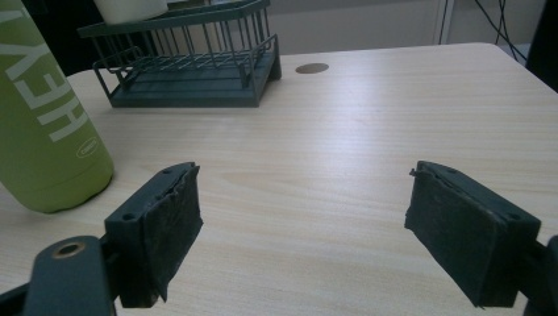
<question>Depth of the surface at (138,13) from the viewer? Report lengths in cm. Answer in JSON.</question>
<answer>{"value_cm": 32.7}</answer>
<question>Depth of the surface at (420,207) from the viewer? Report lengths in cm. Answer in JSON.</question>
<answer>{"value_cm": 8.7}</answer>
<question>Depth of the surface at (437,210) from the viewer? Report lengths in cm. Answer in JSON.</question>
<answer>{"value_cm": 8.0}</answer>
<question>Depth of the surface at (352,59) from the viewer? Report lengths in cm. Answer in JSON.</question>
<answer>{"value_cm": 44.3}</answer>
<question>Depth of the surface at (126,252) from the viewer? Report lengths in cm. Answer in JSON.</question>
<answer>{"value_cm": 6.3}</answer>
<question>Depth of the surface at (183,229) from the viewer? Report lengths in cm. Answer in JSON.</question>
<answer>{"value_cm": 8.4}</answer>
